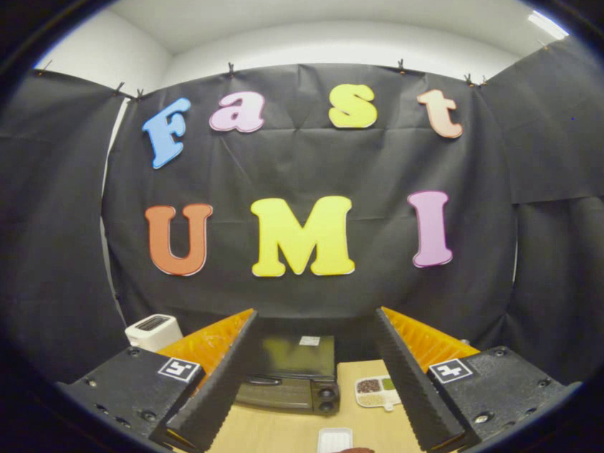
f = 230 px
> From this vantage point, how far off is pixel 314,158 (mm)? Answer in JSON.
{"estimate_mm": 817}
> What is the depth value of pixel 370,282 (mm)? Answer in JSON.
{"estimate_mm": 747}
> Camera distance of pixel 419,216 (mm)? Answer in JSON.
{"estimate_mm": 728}
